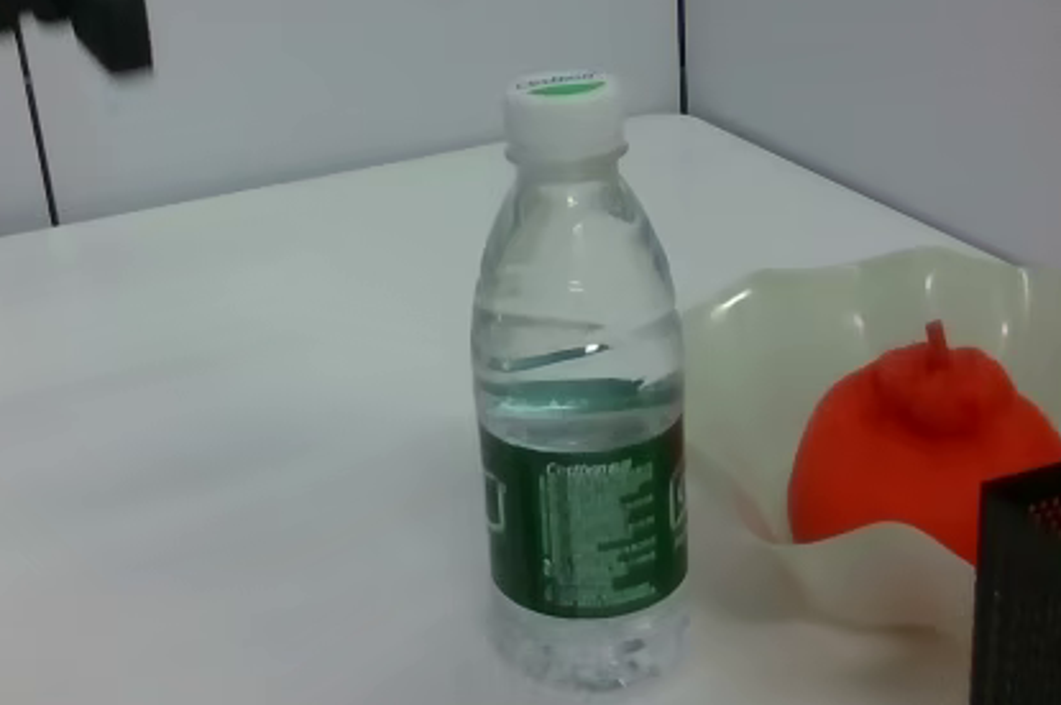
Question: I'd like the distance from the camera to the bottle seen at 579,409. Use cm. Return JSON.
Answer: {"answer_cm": 41.7}

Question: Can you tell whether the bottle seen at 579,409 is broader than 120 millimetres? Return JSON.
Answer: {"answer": false}

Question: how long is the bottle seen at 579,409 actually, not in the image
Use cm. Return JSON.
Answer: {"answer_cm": 17.6}

